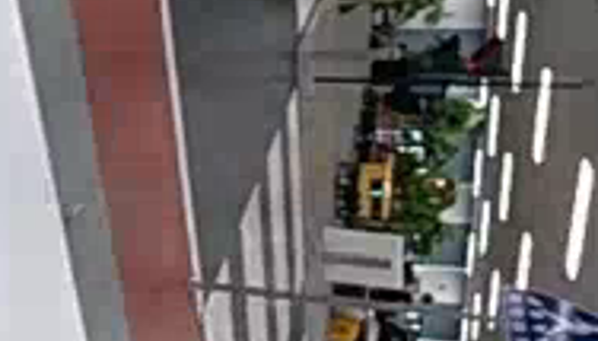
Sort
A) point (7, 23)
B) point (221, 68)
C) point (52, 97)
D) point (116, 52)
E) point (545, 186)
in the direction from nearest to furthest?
1. point (7, 23)
2. point (52, 97)
3. point (116, 52)
4. point (221, 68)
5. point (545, 186)

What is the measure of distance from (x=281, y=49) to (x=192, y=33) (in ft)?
8.359

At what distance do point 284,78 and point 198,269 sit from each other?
9.095 feet

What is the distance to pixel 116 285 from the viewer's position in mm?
2695

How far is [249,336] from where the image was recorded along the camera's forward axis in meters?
5.238

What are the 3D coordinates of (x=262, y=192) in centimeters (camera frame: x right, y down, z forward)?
(-30.4, 16.9, 544.0)

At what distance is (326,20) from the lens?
328.82 inches

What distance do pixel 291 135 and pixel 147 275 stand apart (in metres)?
3.684

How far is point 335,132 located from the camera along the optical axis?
9859 millimetres

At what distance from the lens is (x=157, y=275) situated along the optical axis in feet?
10.420

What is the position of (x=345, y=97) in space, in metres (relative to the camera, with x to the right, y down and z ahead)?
(0.645, -1.109, 10.567)

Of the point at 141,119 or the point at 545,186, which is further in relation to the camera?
the point at 545,186

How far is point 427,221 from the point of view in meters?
11.144

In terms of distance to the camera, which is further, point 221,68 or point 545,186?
point 545,186

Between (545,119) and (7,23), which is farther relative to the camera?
(545,119)

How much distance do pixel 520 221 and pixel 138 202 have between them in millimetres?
8426

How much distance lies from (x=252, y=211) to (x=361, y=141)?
8.423 meters

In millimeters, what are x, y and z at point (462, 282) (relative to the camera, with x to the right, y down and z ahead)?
(3395, 2353, 15780)

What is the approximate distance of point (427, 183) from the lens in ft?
37.109

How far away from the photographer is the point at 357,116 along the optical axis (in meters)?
12.841

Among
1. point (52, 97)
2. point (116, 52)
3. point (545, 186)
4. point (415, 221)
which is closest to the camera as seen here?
point (52, 97)

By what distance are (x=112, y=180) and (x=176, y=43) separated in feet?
3.122

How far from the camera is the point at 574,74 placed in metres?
7.524
